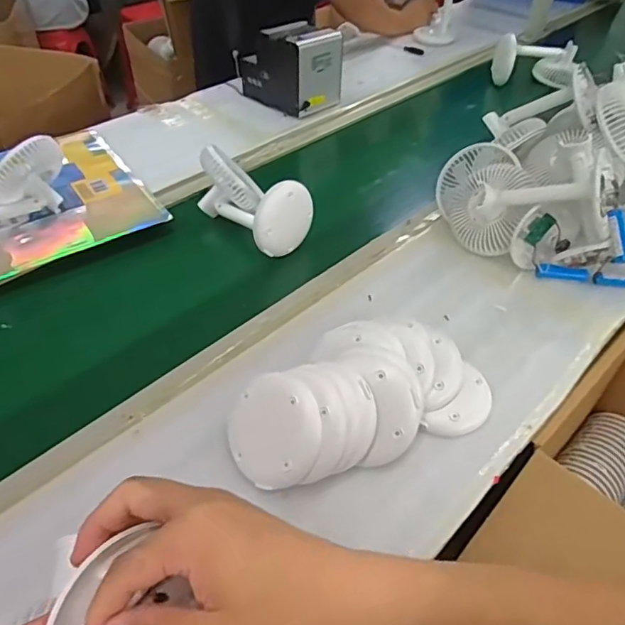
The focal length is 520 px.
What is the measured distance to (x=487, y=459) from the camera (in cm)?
54.9

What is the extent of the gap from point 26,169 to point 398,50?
1033mm

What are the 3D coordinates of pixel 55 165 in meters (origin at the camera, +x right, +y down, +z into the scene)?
(-0.403, -0.230, 0.820)

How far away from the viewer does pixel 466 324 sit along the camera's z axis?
677mm

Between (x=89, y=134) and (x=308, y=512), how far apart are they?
872 millimetres

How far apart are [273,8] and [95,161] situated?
1.620ft

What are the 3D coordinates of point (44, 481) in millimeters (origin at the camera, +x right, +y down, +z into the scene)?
(-276, 173, 538)

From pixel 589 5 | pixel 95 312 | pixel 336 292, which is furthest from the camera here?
pixel 589 5

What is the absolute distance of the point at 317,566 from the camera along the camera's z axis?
237mm

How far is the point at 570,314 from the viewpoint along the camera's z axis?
70.4 centimetres

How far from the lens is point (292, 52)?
39.79 inches

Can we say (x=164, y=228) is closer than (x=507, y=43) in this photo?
Yes

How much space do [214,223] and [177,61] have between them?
113.3 centimetres

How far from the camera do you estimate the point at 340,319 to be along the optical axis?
0.67 m

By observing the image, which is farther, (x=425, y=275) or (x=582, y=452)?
(x=582, y=452)

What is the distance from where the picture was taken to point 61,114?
53.97 inches

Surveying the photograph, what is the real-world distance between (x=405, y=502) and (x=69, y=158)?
844 mm

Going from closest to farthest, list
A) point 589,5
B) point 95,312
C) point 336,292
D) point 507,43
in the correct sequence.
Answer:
point 336,292
point 95,312
point 507,43
point 589,5

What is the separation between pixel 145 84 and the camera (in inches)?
78.85

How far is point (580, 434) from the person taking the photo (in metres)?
0.91

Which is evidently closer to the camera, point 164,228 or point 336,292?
point 336,292

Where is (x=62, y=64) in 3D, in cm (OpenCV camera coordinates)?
(-67.5, -66.9, 141.0)

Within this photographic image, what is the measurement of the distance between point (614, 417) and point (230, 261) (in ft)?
2.37
